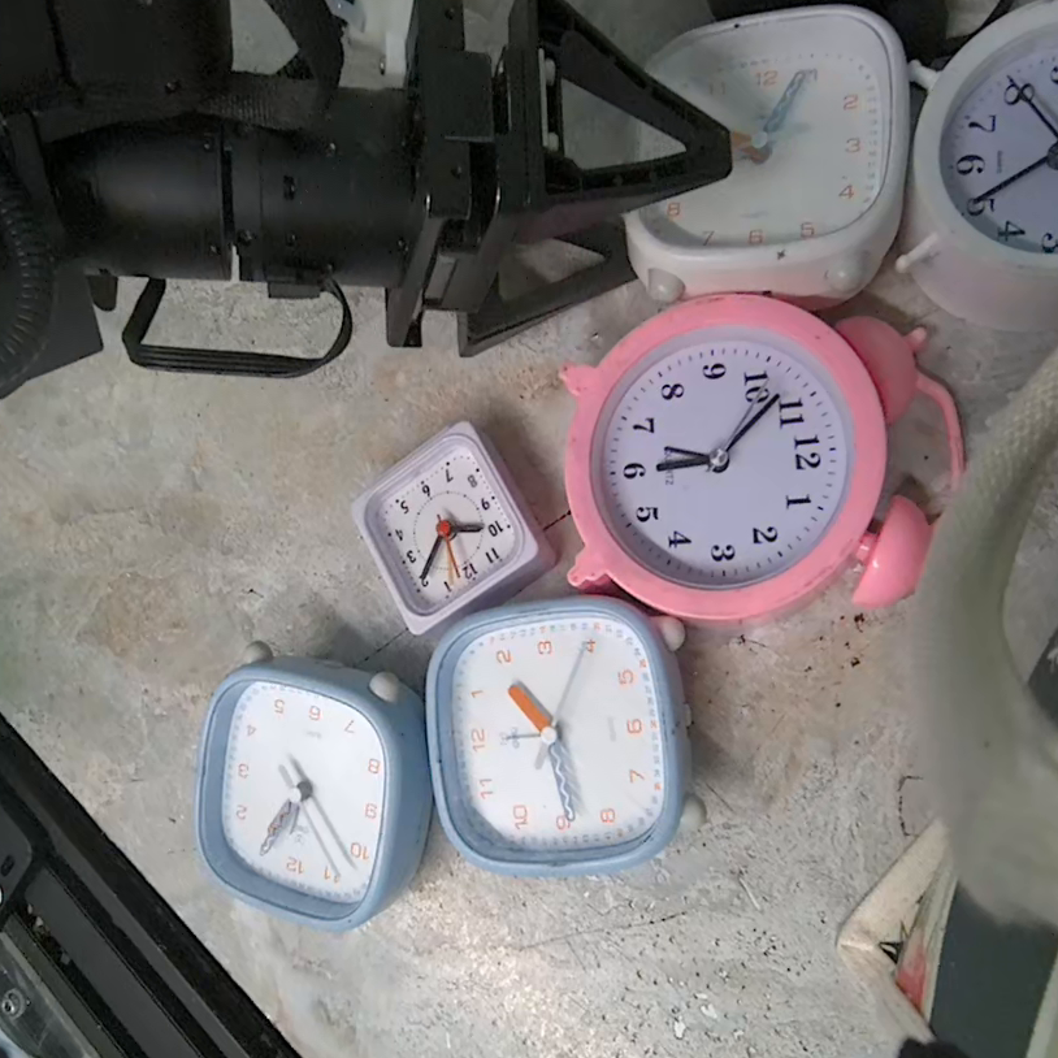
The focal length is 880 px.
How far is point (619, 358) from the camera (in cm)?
31.5
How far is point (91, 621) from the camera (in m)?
0.43
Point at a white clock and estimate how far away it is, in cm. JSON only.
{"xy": [794, 76], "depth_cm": 31.1}
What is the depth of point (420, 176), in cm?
24.9
